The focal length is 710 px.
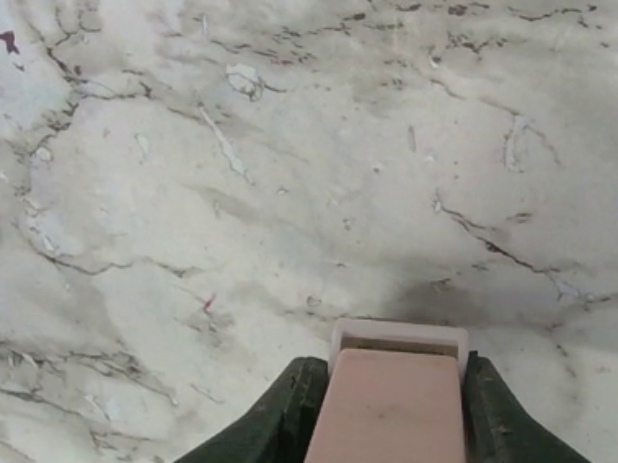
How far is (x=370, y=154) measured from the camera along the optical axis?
0.151 metres

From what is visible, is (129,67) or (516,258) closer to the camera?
(516,258)

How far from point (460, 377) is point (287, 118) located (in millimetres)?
66

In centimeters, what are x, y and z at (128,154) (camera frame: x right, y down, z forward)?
(-4.3, -1.8, 18.2)

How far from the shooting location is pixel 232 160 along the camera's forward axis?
0.168 m

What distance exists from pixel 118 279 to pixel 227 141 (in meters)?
0.064

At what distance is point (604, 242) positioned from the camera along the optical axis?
136 millimetres

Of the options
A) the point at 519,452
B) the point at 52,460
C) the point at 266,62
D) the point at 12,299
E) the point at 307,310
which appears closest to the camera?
the point at 519,452

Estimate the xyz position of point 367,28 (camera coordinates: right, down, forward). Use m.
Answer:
(0.012, -0.039, 0.138)

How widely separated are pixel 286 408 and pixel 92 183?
0.346ft

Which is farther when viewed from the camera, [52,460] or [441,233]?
[52,460]

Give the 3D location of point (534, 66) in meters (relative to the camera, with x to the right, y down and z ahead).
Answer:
(0.041, -0.030, 0.126)

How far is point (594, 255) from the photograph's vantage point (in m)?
0.138

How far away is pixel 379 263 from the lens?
164 millimetres

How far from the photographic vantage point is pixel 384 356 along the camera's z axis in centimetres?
13.3

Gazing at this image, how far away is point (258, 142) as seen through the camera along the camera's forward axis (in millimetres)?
162

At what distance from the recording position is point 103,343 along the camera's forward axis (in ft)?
0.743

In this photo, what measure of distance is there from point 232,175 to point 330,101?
0.033m

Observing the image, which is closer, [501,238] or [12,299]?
[501,238]

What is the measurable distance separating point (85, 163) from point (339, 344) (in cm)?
8.6

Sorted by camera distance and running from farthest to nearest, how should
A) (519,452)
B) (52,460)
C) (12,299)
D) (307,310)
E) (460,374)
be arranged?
(52,460), (12,299), (307,310), (460,374), (519,452)

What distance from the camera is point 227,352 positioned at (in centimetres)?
20.4

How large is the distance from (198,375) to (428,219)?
9.7 centimetres
